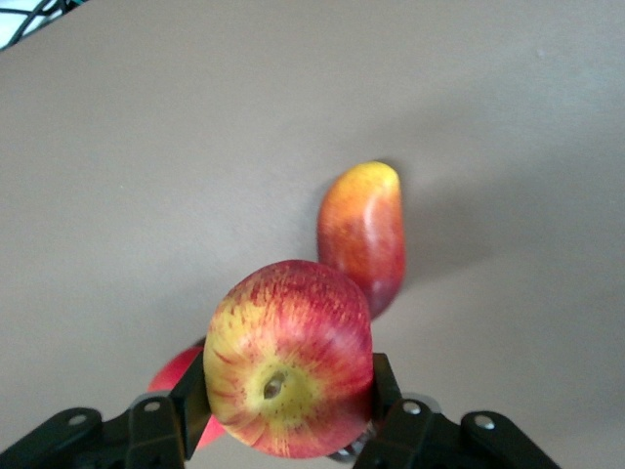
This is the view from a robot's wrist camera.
Q: Straight-line distance, the surface at (193, 275) to the surface at (30, 148) (cm)?
A: Around 18.5 centimeters
Q: How far is it from the surface at (540, 438) over to the surface at (384, 379) (cm)?
A: Around 27.7 centimeters
Q: Report the depth value at the surface at (540, 438). (in cm)
A: Around 31.9 centimeters
Q: What distance separates the surface at (30, 148) from the camera (cm)?
A: Around 33.5 centimeters
Q: Distance of the surface at (384, 379) from the lens (cm)?
A: Around 13.3 centimeters
Q: How far is it from the surface at (425, 284) over to the surface at (418, 234) (cm)?
A: Around 4.3 centimeters
